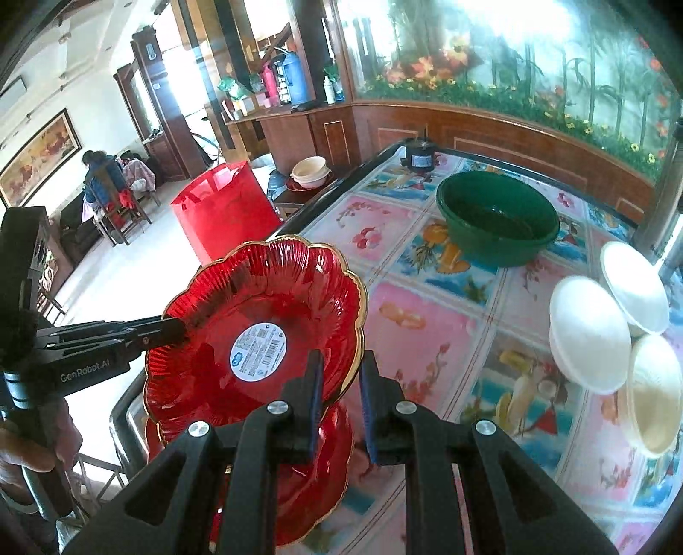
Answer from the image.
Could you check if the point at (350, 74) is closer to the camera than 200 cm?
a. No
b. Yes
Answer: b.
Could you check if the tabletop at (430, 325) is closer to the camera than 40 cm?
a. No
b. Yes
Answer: b.
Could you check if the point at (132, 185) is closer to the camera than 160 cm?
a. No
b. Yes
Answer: a.
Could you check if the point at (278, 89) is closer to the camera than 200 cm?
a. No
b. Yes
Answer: b.
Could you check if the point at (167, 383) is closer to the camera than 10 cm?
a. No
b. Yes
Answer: a.
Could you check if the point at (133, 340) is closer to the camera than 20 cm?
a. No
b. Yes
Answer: b.
